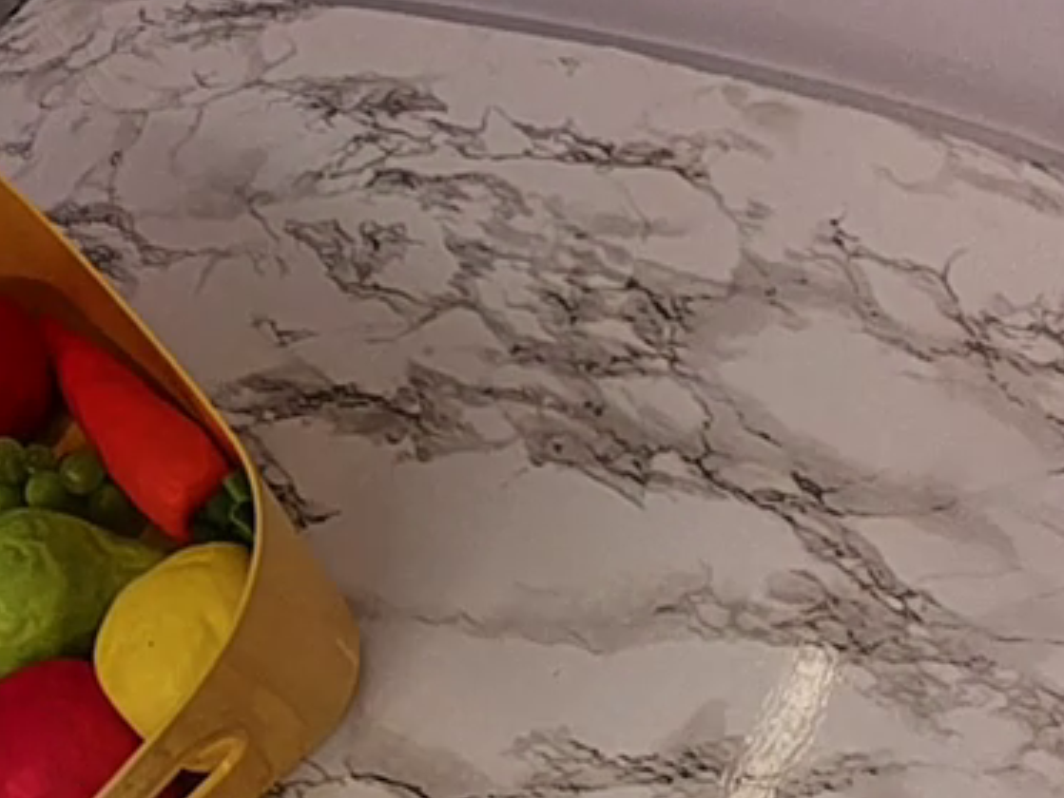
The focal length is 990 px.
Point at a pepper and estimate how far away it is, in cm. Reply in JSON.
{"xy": [164, 463], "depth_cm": 36.2}
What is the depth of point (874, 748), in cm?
29.0
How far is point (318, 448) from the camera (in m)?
0.402
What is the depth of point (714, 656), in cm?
32.0
